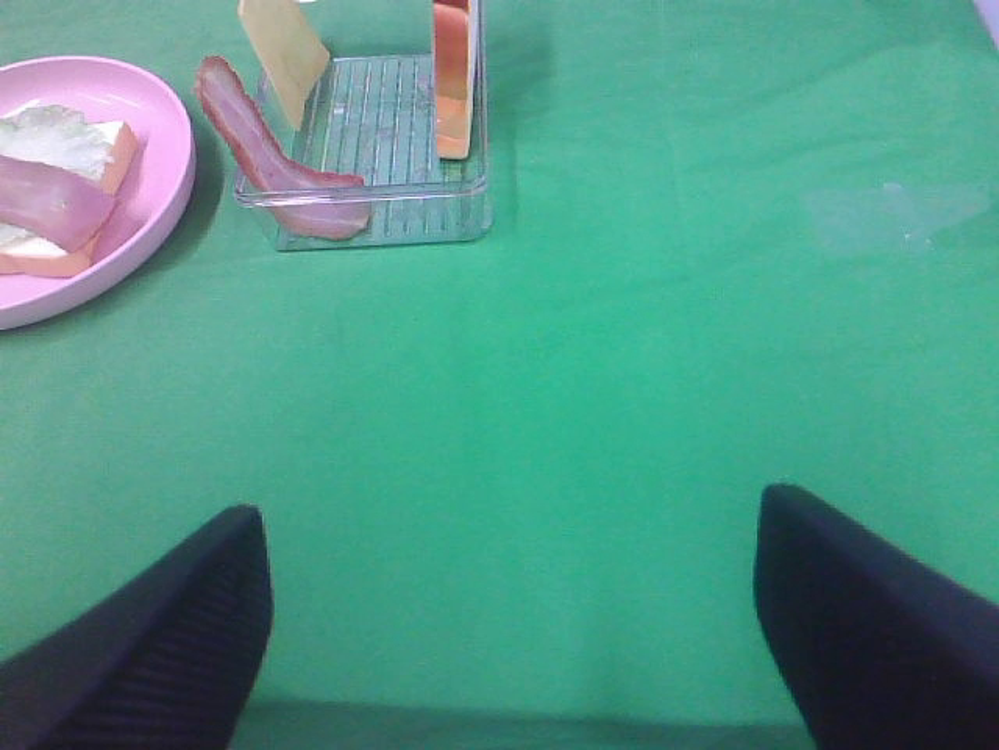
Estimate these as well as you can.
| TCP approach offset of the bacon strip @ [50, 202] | 0.324 m |
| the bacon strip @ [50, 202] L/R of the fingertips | left |
